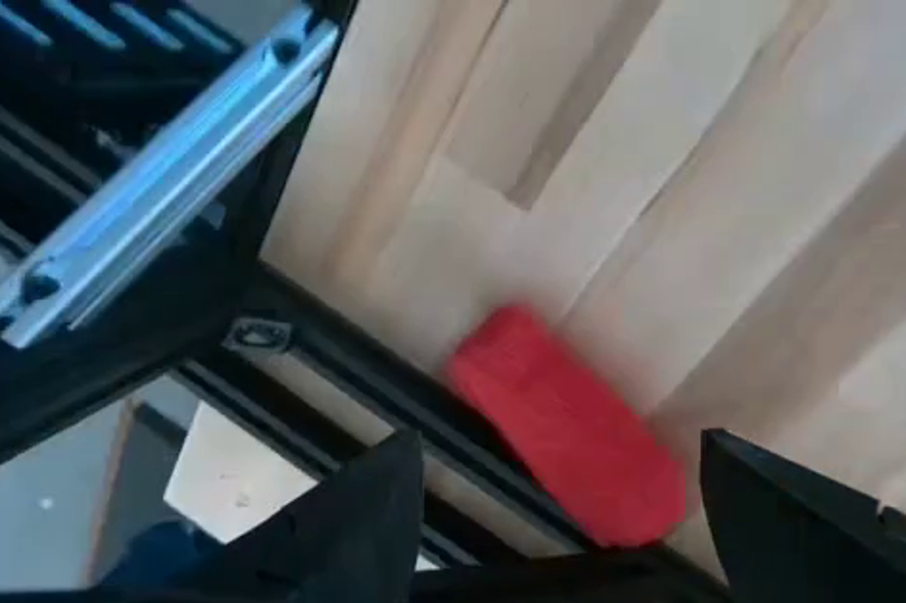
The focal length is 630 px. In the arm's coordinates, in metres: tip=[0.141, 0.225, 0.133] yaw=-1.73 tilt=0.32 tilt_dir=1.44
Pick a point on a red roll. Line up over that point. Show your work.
Red roll: at (569, 427)
Where the gripper would land: (654, 272)
Gap right in the picture ≈ -0.025 m
Gap up in the picture ≈ -0.055 m
Picture right, in the arm's axes = (cos(yaw), sin(yaw)) = (cos(-1.73), sin(-1.73)) = (-0.159, -0.987)
Picture up, in the arm's axes = (-sin(yaw), cos(yaw)) = (0.987, -0.159)
Move = gap right × picture right + gap up × picture up = -0.025 × (-0.159, -0.987) + (-0.055) × (0.987, -0.159) = (-0.050, 0.033) m
Target = tip + move = (0.141, 0.225) + (-0.050, 0.033) = (0.091, 0.258) m
Length of the move = √((-0.050)² + 0.033²) = 0.060 m
Lined up to begin with (within 0.02 m)? 0.060 ≥ 0.02, so no
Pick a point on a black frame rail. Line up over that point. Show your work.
Black frame rail: at (388, 392)
Where the gripper would land: (654, 272)
Gap right in the picture ≈ -0.107 m
Gap up in the picture ≈ -0.058 m
Picture right, in the arm's axes = (cos(yaw), sin(yaw)) = (cos(-1.73), sin(-1.73)) = (-0.159, -0.987)
Picture up, in the arm's axes = (-sin(yaw), cos(yaw)) = (0.987, -0.159)
Move = gap right × picture right + gap up × picture up = -0.107 × (-0.159, -0.987) + (-0.058) × (0.987, -0.159) = (-0.040, 0.115) m
Target = tip + move = (0.141, 0.225) + (-0.040, 0.115) = (0.101, 0.340) m
Length of the move = √((-0.040)² + 0.115²) = 0.122 m
Lined up to begin with (within 0.02 m)? 0.122 ≥ 0.02, so no
